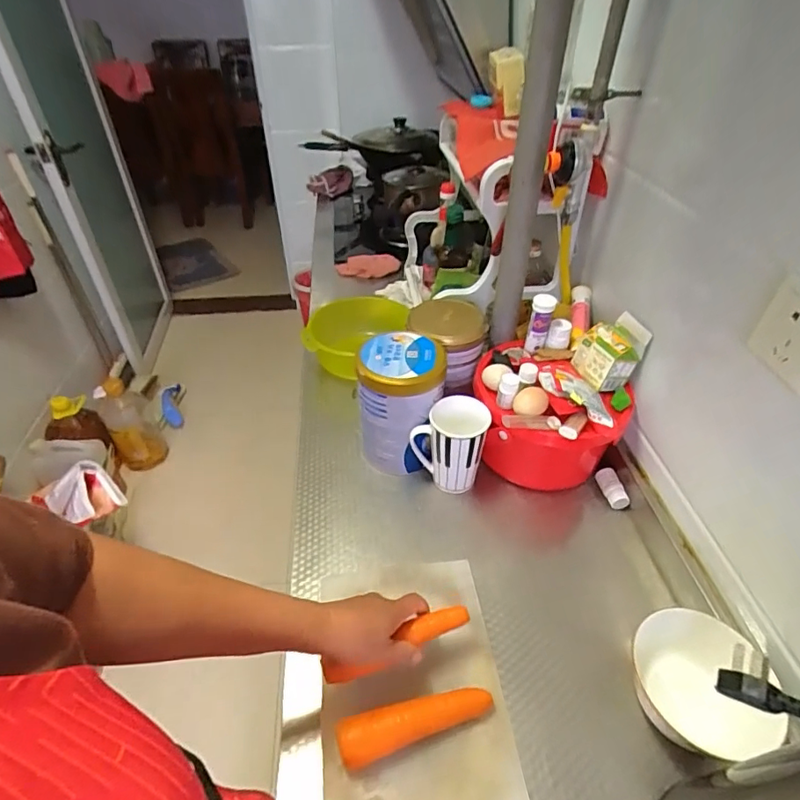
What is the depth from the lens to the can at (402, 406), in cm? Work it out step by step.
Edge pixels: (399, 331), (399, 476)
Physical size across the line of sight ≈ 22.2 cm
Apparent size = 476 - 331 = 145 px
Focal length ≈ 500 px
Distance from the camera = focal length × physical size / apparent size = 500 × 22.2 / 145 = 76.6 cm
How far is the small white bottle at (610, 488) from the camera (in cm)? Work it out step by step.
Edge pixels: (601, 468), (623, 510)
Physical size across the line of sight ≈ 7.1 cm
Apparent size = √((623 - 601)² + (510 - 468)²) = 47 px
Distance from the camera = focal length × physical size / apparent size = 500 × 7.1 / 47 = 75.5 cm
